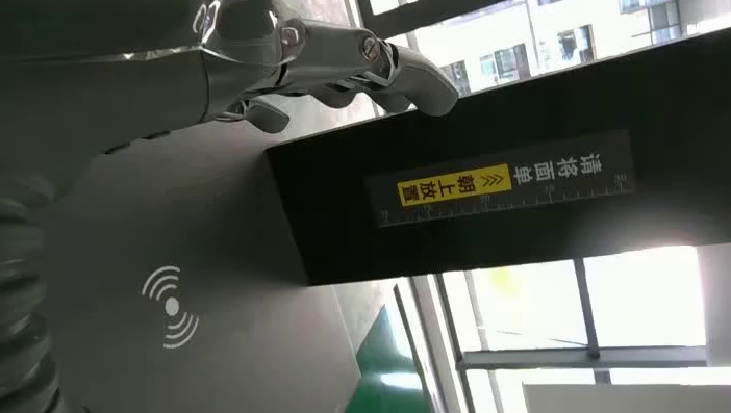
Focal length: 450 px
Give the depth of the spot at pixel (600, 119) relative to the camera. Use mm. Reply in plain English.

In this image, the depth of the spot at pixel (600, 119) is roughly 358 millimeters.

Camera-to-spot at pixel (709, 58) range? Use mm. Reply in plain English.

The spot at pixel (709, 58) appears at a camera distance of 328 millimeters.

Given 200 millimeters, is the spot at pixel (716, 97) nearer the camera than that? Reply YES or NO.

NO.

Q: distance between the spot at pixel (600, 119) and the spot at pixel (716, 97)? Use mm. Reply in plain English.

The spot at pixel (716, 97) lies at a distance from the spot at pixel (600, 119) of about 75 millimeters.

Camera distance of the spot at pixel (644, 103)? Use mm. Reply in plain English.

The depth of the spot at pixel (644, 103) is 347 millimeters.

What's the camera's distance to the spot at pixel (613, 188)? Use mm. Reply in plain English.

In camera coordinates, the spot at pixel (613, 188) has a depth of 372 millimeters.

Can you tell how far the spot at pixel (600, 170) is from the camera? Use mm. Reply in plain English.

Along the camera's viewing axis, the spot at pixel (600, 170) is 370 millimeters out.

